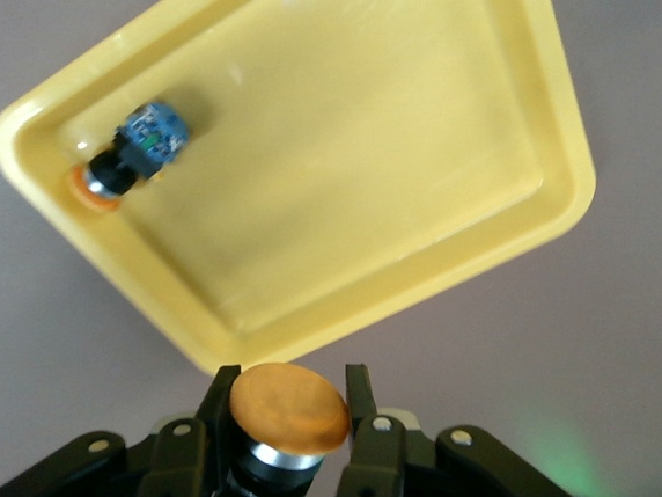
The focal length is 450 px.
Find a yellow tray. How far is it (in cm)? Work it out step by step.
Position in the image: (374, 94)
Endpoints: (73, 243), (554, 20)
Span in pixels = √((554 - 73)² + (243 - 20)²) = 530 px
Real span ≈ 33.3 cm
Depth = focal length × real span / span in pixels = 450 × 33.3 / 530 = 28.3 cm
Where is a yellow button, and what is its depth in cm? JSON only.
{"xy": [285, 404], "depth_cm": 12.8}
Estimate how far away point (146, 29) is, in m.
0.243
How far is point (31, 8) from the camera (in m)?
0.256
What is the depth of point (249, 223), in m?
0.336
